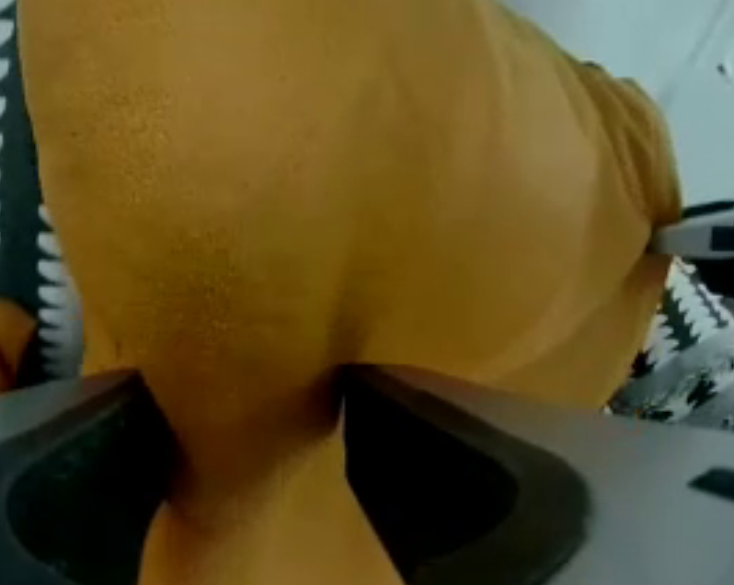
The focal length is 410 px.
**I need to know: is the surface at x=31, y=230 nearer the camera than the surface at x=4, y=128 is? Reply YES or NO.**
NO.

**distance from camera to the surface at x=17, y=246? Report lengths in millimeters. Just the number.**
168

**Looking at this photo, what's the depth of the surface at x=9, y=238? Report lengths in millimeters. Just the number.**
163

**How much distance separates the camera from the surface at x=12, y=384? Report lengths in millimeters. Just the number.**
190

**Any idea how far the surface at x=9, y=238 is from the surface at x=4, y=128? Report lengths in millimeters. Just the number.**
59

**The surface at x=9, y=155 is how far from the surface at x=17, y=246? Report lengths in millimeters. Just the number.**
50

